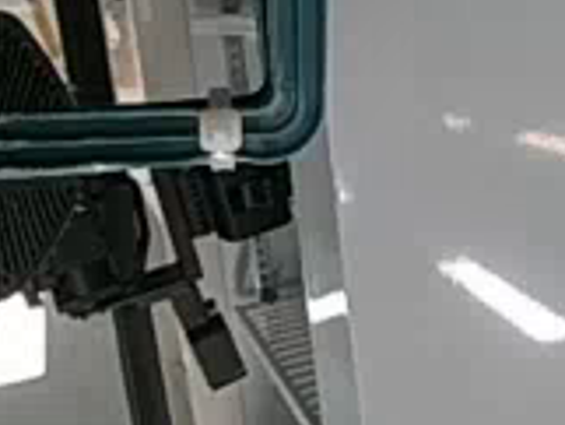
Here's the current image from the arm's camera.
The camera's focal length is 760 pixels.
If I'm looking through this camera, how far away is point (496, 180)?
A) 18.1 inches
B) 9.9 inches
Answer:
B) 9.9 inches
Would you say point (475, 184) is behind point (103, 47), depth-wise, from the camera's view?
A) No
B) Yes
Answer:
A) No
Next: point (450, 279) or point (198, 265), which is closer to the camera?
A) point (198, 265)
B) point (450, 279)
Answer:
B) point (450, 279)
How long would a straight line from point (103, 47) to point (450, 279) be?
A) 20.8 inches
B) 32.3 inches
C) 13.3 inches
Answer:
A) 20.8 inches
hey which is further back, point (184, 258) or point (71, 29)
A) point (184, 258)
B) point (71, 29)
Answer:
B) point (71, 29)
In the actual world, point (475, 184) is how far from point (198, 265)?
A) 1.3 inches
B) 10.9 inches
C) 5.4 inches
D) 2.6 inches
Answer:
B) 10.9 inches
